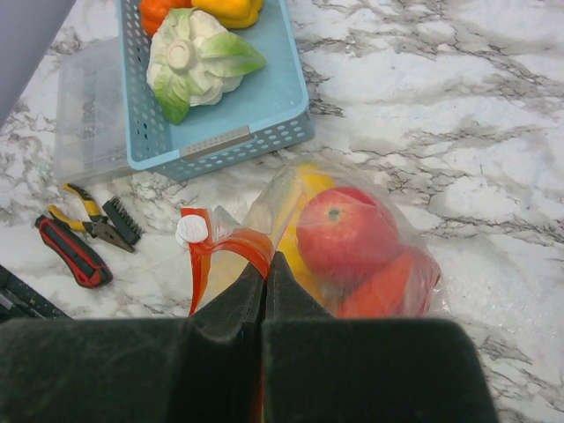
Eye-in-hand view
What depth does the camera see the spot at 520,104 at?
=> The spot at 520,104 sits about 358 millimeters away.
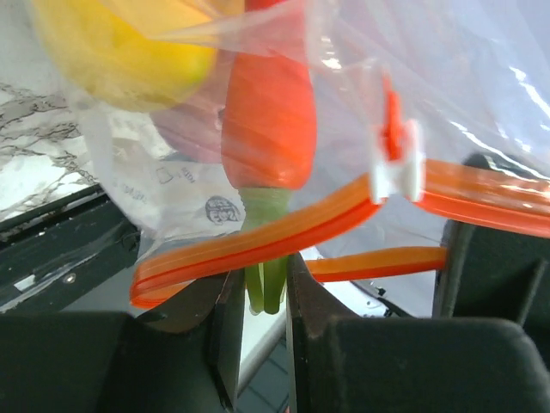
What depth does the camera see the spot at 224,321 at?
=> The spot at 224,321 sits about 87 millimeters away.
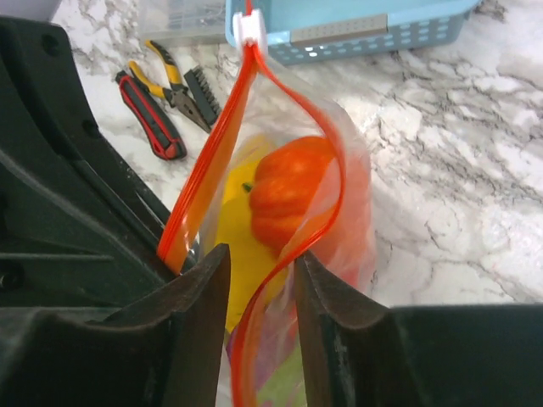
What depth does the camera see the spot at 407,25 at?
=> The spot at 407,25 sits about 249 millimeters away.
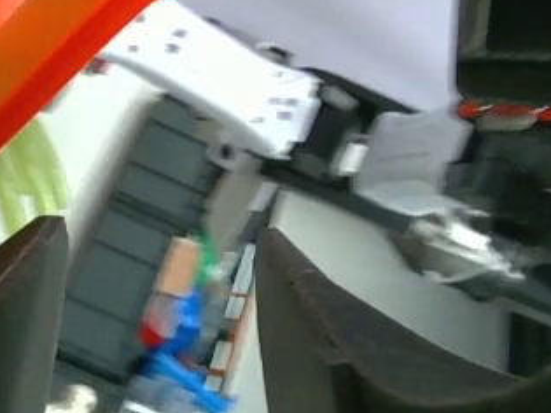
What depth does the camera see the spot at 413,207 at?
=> The spot at 413,207 sits about 472 millimeters away.
